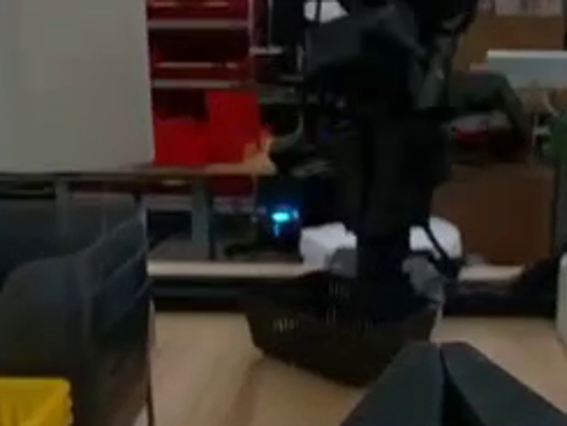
In camera coordinates, the spot at <140, 24> has a depth of 65.4 cm.
The depth offset of the spot at <135, 70> relative to the spot at <299, 144> is 10.3 cm.
The spot at <207, 8> lies at a distance from the spot at <491, 193> of about 232.3 cm.
From the camera's viewpoint, the farther of the spot at <207, 8> and the spot at <512, 306> is the spot at <207, 8>.
The depth of the spot at <186, 79> is 372.1 cm.
